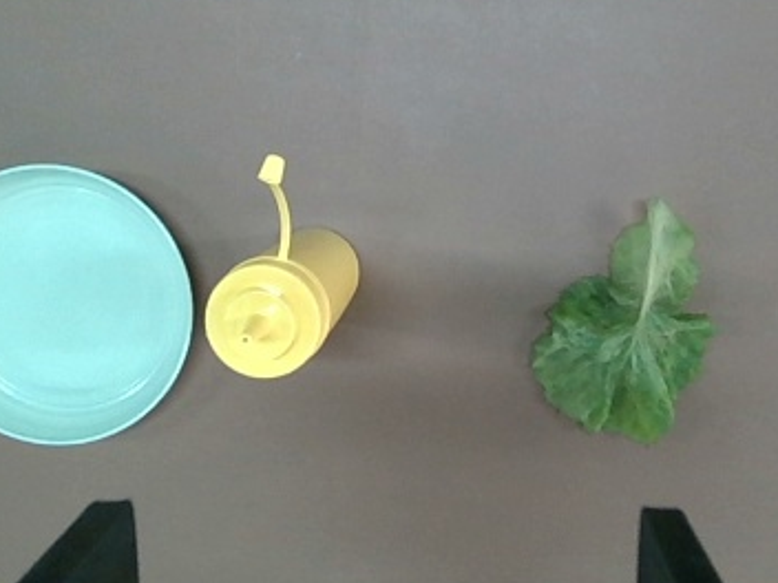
Where, right or left, would the lettuce leaf be in a top-bottom flipped copy of the picture?
right
Splitting the image down the middle, would the right piece hold more or less of the lettuce leaf than the left piece?
more
